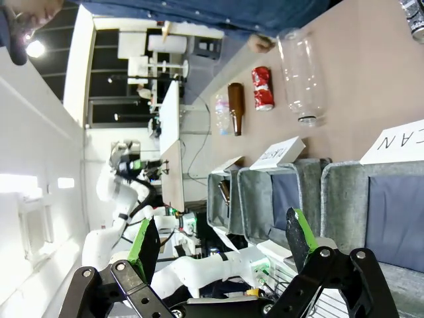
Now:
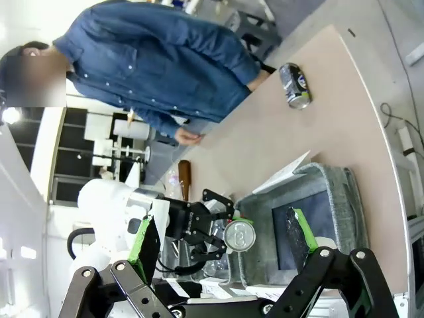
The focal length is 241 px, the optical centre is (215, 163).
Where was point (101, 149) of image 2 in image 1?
[136, 67]
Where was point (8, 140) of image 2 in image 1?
[33, 76]
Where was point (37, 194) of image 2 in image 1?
[71, 121]
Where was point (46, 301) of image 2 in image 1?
[86, 227]
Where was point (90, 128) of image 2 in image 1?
[123, 46]
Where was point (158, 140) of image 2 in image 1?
[197, 53]
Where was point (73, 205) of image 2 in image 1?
[111, 126]
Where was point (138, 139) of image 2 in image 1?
[175, 53]
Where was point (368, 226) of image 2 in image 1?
out of view
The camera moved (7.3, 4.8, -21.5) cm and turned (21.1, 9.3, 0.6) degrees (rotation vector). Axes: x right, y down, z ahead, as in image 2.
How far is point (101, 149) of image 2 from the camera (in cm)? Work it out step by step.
Same point in image 1: (136, 67)
Lens distortion: too large to triangulate
Depth by eye: about 518.3 cm
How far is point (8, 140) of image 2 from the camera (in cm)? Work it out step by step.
Same point in image 1: (33, 76)
Lens distortion: too large to triangulate
Depth by eye: about 234.5 cm
